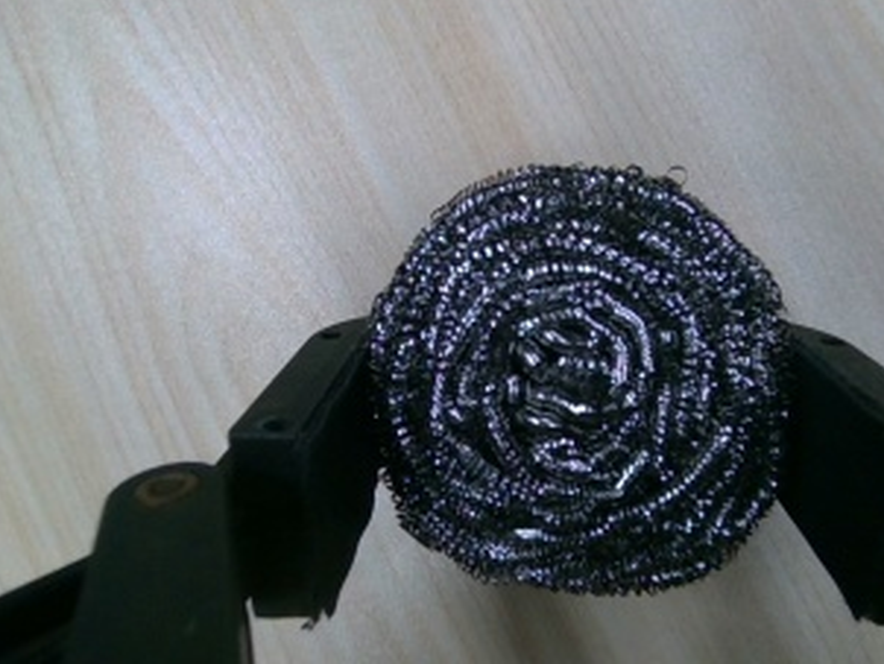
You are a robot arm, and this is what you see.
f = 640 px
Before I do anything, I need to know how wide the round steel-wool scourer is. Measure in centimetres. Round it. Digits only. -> 5
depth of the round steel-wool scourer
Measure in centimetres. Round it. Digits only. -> 7
